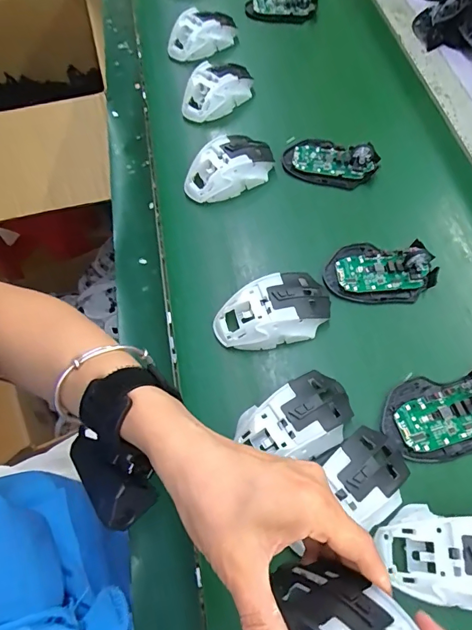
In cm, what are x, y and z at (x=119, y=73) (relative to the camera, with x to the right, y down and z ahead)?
(-17.2, -36.1, 64.0)

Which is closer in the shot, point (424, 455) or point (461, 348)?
point (424, 455)

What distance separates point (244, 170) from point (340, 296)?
0.191 metres

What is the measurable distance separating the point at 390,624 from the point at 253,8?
829 millimetres

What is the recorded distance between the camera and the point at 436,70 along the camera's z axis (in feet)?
1.975

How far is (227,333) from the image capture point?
396mm

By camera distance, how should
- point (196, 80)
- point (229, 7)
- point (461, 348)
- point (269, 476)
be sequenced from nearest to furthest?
point (269, 476)
point (461, 348)
point (196, 80)
point (229, 7)

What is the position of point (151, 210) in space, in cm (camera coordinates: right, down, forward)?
(-9.8, -12.2, 49.0)

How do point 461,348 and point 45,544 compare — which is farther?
point 461,348

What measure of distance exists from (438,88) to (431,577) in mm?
622

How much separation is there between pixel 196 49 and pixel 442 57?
1.239 feet

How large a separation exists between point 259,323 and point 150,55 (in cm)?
51.7

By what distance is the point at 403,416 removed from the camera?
0.346 meters

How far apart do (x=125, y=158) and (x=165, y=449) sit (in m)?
0.432

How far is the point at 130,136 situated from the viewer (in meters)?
0.558

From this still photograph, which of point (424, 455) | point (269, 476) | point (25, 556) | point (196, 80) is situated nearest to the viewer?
point (269, 476)

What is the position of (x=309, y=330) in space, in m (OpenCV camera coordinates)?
(0.074, 0.016, 0.390)

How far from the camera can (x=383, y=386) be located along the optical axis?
36.5cm

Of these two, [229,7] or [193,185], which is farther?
[229,7]

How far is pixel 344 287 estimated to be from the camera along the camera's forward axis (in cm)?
41.4

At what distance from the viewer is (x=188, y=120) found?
56.6 centimetres

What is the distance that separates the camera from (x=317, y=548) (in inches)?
9.50

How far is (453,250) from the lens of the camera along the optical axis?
435 millimetres
